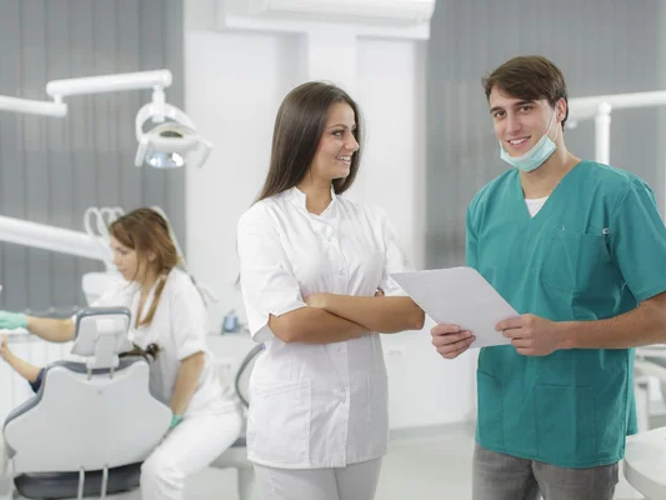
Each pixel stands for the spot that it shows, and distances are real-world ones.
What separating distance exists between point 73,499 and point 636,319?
151 centimetres

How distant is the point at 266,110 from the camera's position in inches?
156

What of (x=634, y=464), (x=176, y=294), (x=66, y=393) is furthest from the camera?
(x=176, y=294)

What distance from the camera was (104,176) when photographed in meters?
3.66

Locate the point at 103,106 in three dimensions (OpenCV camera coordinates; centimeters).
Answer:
(-105, -65, 364)

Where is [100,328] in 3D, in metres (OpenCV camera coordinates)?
(-0.57, 0.19, 1.96)

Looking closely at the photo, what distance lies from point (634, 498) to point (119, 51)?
2.86 metres

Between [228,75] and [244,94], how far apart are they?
12 centimetres

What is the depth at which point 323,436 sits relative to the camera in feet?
4.98

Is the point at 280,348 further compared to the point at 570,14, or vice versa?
the point at 570,14

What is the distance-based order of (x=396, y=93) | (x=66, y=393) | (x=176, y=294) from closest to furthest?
(x=66, y=393)
(x=176, y=294)
(x=396, y=93)

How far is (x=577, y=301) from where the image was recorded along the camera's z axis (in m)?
1.45

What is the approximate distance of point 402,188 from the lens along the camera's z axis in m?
4.26

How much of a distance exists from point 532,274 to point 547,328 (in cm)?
15

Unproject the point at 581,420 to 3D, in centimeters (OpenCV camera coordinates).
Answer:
(45, 31, 146)

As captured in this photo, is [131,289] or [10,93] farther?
[10,93]

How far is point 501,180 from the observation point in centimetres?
165

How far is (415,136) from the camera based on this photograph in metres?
4.27

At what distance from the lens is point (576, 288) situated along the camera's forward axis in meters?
1.44

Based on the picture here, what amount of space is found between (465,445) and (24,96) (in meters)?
2.68

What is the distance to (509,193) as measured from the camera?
5.24 ft

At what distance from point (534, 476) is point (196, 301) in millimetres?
1328

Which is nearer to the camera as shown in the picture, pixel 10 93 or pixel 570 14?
pixel 10 93
